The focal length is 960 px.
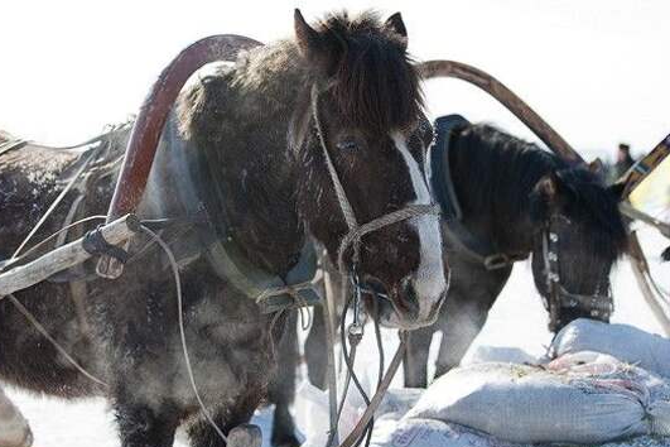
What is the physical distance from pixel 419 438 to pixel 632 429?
0.72 meters

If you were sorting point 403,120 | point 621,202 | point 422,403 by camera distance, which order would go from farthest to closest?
1. point 621,202
2. point 422,403
3. point 403,120

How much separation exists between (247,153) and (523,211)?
3.20m

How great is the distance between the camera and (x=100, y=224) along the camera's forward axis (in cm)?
299

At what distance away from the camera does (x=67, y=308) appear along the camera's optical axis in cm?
305

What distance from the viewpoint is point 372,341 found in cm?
847

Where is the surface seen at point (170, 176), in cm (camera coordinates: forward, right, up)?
(288, -49, 14)

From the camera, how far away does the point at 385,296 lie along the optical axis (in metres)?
2.51

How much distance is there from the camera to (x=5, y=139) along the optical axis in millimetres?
4092

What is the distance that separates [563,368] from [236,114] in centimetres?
169

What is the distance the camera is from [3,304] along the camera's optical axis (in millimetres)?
3309

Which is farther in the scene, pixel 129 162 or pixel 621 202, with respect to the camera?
pixel 621 202

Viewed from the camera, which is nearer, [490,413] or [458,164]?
[490,413]

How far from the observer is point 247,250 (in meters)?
2.82

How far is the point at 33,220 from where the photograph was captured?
3281 mm

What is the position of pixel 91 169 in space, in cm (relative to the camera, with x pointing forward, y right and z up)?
(314, -79, 17)

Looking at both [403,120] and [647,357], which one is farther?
[647,357]

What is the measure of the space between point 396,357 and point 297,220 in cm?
49

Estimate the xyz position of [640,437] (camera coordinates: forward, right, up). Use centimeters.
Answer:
(313, 100, -70)

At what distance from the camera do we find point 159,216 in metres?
2.88

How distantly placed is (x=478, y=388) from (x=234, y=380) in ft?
3.22

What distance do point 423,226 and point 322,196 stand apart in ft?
1.00

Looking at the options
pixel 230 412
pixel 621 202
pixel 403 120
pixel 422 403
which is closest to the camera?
pixel 403 120
